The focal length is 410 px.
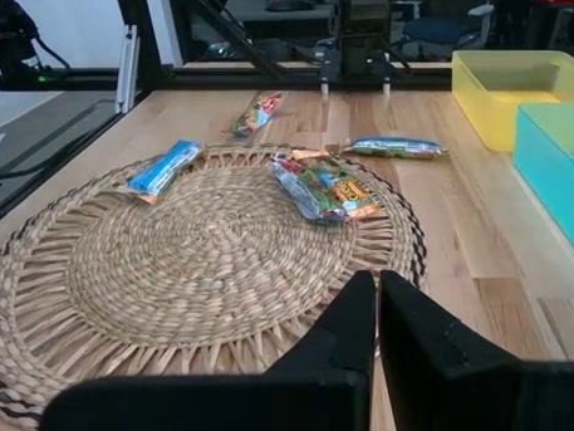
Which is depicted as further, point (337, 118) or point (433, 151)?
point (337, 118)

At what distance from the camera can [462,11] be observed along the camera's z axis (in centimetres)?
223.9

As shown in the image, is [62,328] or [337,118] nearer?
[62,328]

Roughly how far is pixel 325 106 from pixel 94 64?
491mm

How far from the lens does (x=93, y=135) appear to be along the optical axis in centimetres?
61.5

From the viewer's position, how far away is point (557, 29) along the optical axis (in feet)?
6.548

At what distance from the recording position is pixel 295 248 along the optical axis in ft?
1.169

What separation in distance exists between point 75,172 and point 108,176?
0.086 m

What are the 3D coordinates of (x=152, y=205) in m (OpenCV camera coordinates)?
(-0.138, -0.011, 0.434)

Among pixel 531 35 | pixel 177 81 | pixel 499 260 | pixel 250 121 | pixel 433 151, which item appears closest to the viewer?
pixel 499 260

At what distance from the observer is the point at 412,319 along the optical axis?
6.3 centimetres

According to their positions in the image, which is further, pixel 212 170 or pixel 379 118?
pixel 379 118

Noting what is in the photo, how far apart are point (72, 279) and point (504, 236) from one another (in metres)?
0.394

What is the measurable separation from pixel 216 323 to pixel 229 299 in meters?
0.024

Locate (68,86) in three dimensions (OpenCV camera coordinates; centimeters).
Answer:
(-38.1, -23.2, 76.3)

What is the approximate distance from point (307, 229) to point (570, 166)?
0.260 m

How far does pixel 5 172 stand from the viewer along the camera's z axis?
20.64 inches

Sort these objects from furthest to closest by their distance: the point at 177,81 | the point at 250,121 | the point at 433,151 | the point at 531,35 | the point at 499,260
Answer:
the point at 531,35 > the point at 177,81 > the point at 250,121 > the point at 433,151 > the point at 499,260

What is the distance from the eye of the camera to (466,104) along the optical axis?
57.1cm

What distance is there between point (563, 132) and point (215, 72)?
62.6cm

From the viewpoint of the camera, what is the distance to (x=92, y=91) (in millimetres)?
771

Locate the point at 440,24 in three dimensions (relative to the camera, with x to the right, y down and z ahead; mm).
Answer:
(965, -1213, 2225)

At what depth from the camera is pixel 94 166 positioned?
0.539 meters
